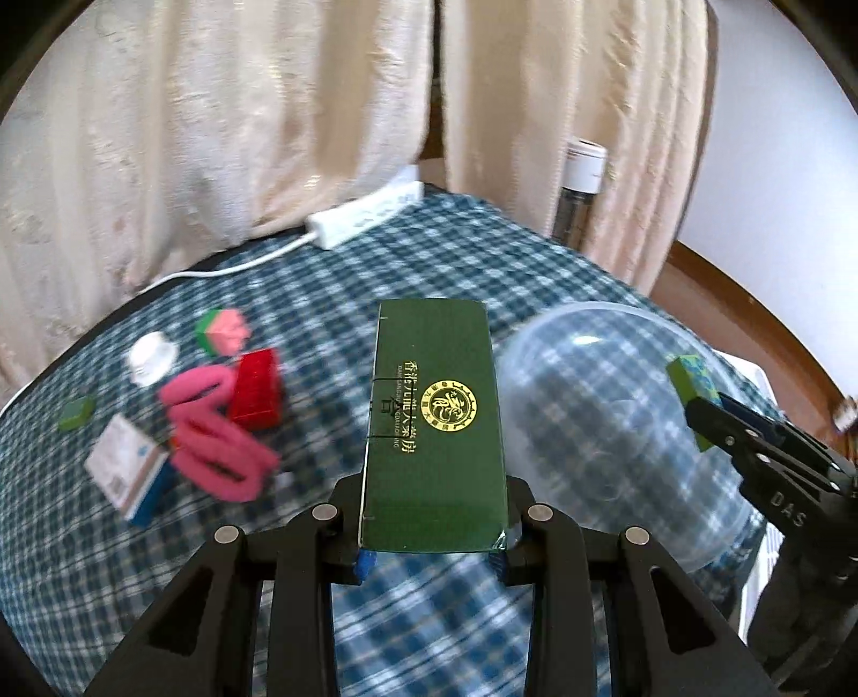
> If the arm swaps the places of the power strip and the pink-green cube at 222,330, which way does the power strip travel in the image, left or right?
left
> If I poke the left side of the pink-green cube at 222,330, as seen in the image, does it move closer to the power strip?
yes
> If only the right half of the picture were blacked out, would the red brick at 257,388 be mostly blacked out too?
no
> Does `assert z(the power strip) <= z(the red brick at 257,388)` pass, with z the distance along the camera's optical axis?
no
